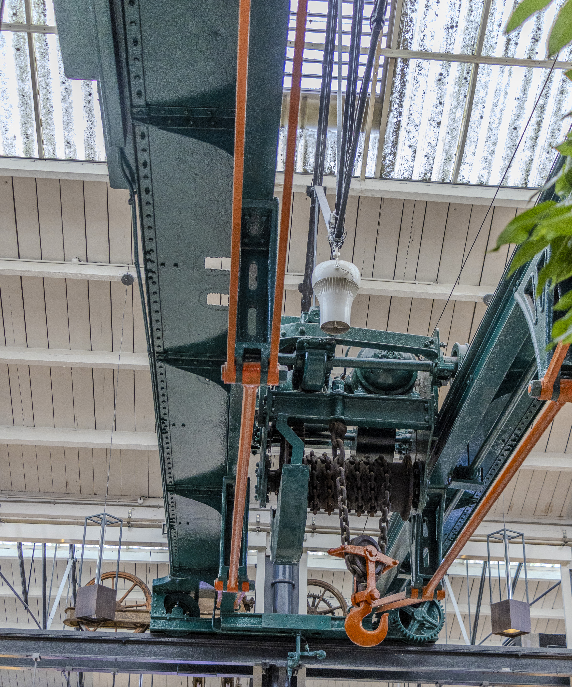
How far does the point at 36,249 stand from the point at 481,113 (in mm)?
8093

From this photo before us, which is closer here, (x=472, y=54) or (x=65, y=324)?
(x=472, y=54)

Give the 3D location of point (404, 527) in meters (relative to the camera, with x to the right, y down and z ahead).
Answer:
(1.22, 1.90, 7.15)

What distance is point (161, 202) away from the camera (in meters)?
4.44

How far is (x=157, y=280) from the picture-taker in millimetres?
4875

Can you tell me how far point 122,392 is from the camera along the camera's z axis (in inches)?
570

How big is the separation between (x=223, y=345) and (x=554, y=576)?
14.7m

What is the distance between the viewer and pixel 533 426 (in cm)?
409

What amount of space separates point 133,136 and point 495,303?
295 cm

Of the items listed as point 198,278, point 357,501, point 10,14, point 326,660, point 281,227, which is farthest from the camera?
point 10,14

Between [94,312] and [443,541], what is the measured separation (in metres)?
8.68

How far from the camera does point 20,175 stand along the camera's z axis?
1155 cm

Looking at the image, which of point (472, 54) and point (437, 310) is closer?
point (472, 54)

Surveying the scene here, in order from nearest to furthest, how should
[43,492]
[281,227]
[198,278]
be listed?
[281,227], [198,278], [43,492]

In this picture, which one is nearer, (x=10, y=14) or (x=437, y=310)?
(x=10, y=14)

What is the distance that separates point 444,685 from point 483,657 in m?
6.29

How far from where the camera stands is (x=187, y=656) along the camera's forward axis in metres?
7.56

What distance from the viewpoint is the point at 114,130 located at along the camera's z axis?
4105 mm

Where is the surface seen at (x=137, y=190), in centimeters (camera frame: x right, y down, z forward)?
(-95, -97, 441)

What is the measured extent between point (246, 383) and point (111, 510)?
12.4 meters

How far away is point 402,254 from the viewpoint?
42.0ft

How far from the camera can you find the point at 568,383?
383 centimetres

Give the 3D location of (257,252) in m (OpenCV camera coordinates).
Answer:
(-0.18, -0.57, 4.34)
